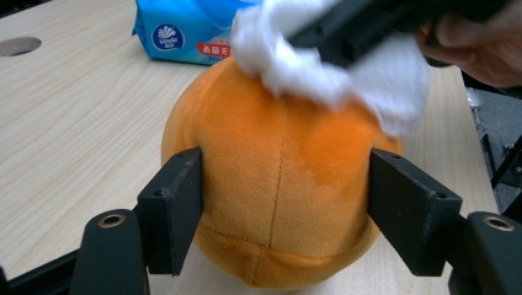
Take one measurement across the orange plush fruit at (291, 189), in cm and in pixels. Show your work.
Real size ≈ 8.0 cm
Edges: (163, 143), (368, 217)
Apparent size = √((368 - 163)² + (217 - 143)²) = 218 px
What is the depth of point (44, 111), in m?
0.246
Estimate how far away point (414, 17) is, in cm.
8.9
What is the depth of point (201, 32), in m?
0.280
